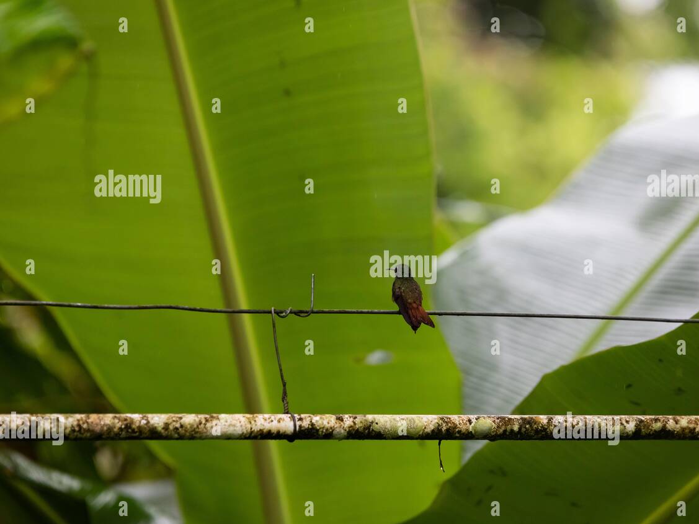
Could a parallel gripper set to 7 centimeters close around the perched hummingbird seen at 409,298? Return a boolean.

True

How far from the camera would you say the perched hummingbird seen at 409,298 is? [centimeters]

120.0

